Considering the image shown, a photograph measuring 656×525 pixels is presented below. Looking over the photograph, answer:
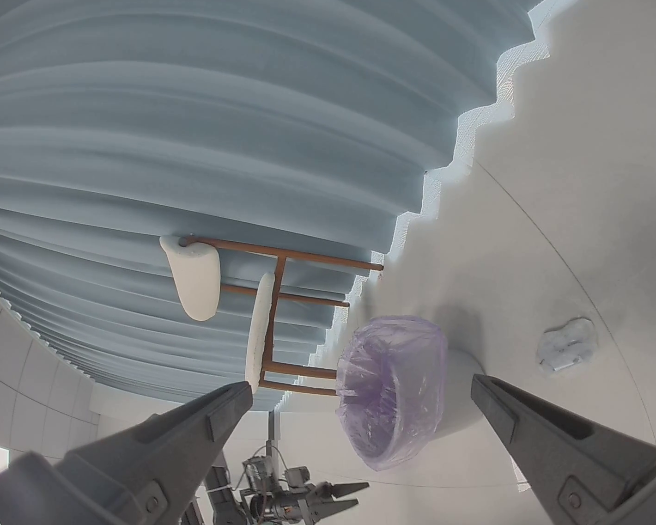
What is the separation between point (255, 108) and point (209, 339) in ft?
3.876

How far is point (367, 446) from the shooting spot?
0.330 metres

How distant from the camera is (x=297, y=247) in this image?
829 millimetres

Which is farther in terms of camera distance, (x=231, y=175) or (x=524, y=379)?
(x=231, y=175)

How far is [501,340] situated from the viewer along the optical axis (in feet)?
1.216

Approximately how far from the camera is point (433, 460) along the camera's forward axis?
0.446 m

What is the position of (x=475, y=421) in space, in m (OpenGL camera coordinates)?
(0.291, -0.329, -0.374)

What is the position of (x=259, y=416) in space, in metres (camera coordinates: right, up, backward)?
(-1.032, -2.168, -3.045)

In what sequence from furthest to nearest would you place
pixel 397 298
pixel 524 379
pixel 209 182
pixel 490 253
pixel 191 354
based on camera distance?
pixel 191 354, pixel 397 298, pixel 209 182, pixel 490 253, pixel 524 379

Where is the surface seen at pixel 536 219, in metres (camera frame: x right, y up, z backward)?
(0.376, 0.082, -0.334)

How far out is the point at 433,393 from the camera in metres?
0.294

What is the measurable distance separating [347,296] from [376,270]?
0.283 metres

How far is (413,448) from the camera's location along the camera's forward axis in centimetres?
28.7

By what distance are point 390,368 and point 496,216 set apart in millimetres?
384

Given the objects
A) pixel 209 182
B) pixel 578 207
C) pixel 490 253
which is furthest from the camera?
pixel 209 182

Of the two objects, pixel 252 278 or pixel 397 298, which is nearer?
pixel 397 298

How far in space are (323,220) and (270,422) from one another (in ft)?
11.158

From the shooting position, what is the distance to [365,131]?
0.553m

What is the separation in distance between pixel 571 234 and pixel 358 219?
60.7cm

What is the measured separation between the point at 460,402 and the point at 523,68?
74.5 cm

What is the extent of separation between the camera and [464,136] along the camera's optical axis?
54.5cm

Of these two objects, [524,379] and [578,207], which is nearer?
[578,207]

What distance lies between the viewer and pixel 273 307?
2.681ft
